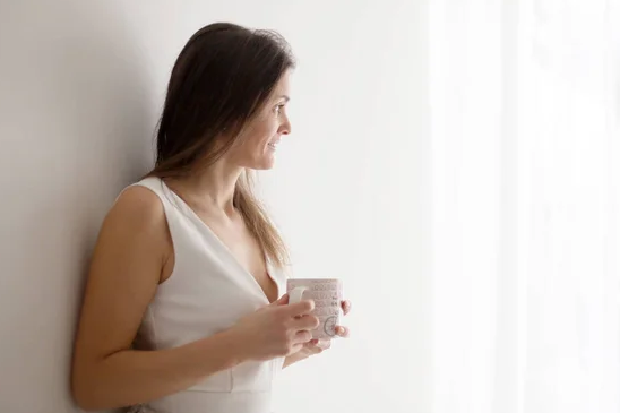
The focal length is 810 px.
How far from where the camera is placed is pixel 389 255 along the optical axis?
237 centimetres

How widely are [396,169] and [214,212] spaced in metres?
1.03

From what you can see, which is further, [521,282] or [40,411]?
[521,282]

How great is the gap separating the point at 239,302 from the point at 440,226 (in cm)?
127

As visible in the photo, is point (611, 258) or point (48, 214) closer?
point (48, 214)

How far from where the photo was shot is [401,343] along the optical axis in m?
2.41

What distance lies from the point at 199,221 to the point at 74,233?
211 millimetres

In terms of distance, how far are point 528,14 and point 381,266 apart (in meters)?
0.87

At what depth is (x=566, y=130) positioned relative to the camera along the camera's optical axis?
2364mm

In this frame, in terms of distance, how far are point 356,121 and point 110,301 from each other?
3.85ft

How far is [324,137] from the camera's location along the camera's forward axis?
2156 mm

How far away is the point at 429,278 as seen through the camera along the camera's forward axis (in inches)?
98.7

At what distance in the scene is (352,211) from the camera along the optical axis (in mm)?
2253

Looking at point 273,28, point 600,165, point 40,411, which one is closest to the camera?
point 40,411

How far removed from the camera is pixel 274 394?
6.33ft

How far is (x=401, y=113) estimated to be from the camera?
2.43 meters

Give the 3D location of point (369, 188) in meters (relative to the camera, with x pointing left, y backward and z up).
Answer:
(-0.17, -2.31, 0.05)

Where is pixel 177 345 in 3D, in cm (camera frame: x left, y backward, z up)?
(22, -134, -23)

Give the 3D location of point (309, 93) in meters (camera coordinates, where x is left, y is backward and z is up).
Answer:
(0.00, -2.11, 0.30)

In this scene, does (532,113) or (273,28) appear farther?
(532,113)

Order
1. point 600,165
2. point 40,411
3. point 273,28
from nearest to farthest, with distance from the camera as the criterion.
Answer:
point 40,411, point 273,28, point 600,165

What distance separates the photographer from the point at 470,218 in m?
2.49

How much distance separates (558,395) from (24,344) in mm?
1682
